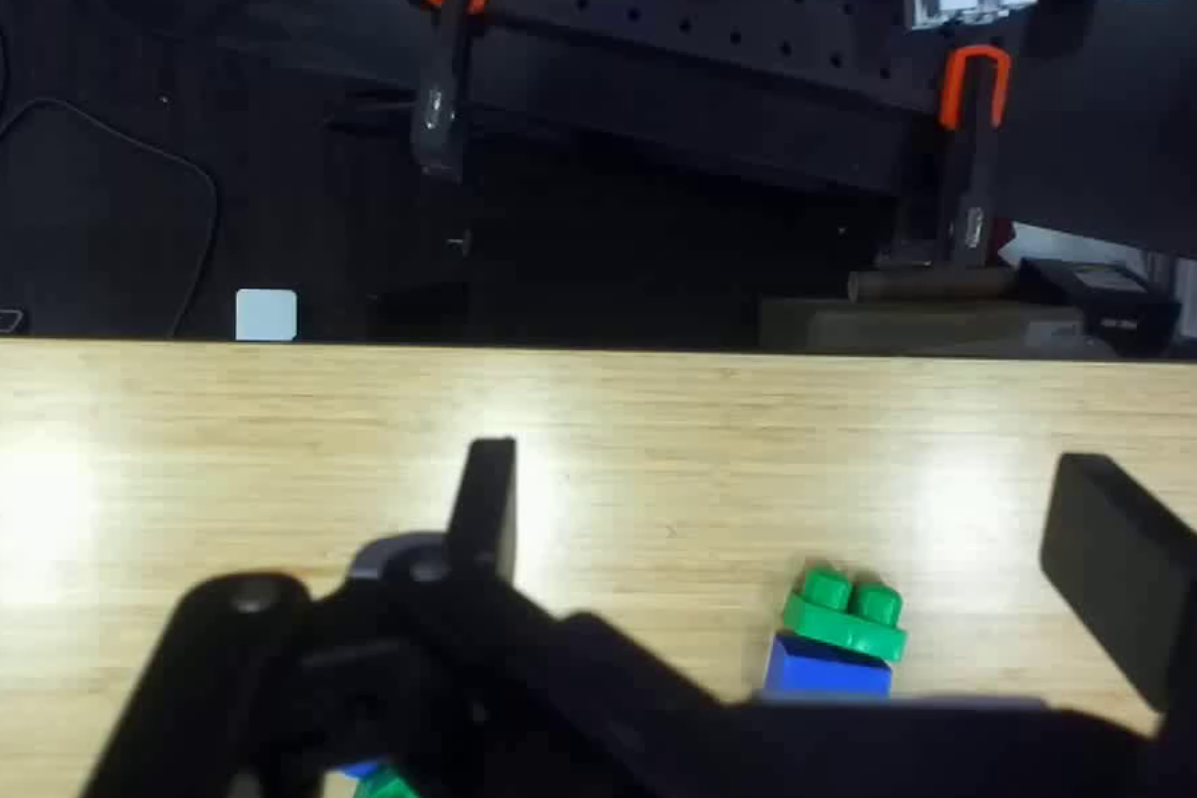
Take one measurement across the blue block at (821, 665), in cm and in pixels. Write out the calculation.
True span ~ 6.7 cm
Opposite edges: (769, 662), (889, 670)
Span in pixels = sqrt((889 - 769)**2 + (670 - 662)**2) = 120 px
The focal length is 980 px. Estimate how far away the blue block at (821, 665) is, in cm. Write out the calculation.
Distance from the camera = focal length * true span / span in pixels = 980 * 6.7 / 120 = 54.7 cm
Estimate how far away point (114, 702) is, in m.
0.571
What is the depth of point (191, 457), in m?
0.555
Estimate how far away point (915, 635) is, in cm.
59.2
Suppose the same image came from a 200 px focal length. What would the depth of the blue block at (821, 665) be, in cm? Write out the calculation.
Distance from the camera = focal length * true span / span in pixels = 200 * 6.7 / 120 = 11.2 cm
